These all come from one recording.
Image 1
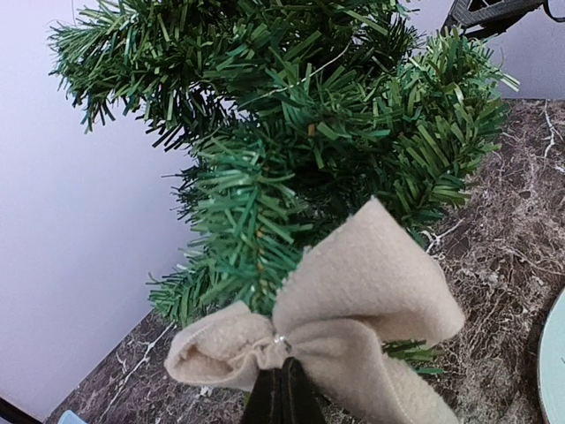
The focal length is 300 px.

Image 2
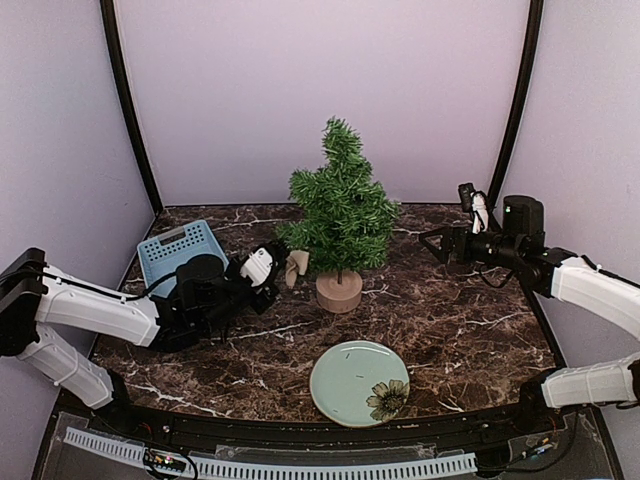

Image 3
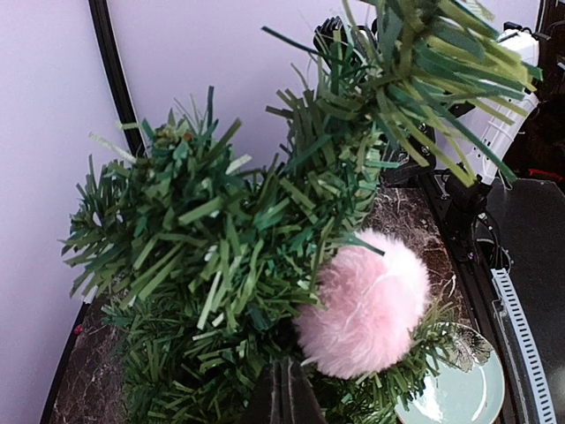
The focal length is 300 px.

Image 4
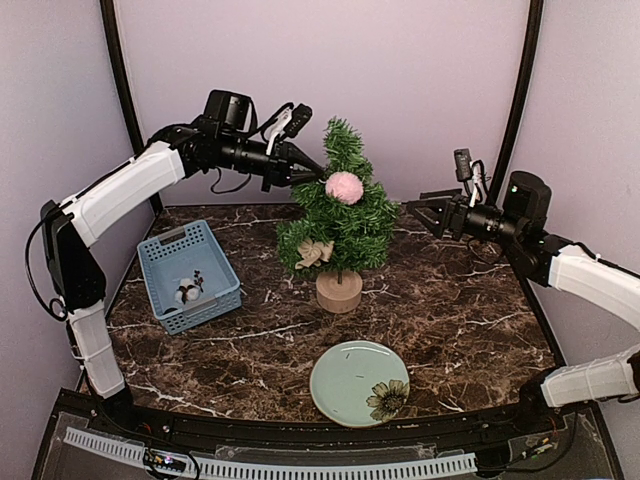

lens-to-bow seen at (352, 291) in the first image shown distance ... 0.08 meters
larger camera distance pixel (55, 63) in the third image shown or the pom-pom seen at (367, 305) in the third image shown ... Pixel (55, 63) in the third image shown
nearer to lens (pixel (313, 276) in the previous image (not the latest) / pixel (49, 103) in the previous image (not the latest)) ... Pixel (313, 276) in the previous image (not the latest)
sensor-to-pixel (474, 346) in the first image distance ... 0.21 meters
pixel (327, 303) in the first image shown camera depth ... 0.08 meters
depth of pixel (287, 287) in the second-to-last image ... 0.10 meters
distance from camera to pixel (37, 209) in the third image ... 0.41 meters
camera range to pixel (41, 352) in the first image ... 0.43 meters
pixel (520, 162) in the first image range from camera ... 0.33 meters
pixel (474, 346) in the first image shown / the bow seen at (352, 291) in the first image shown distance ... 0.23 meters
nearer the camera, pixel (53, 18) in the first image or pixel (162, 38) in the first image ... Pixel (162, 38) in the first image
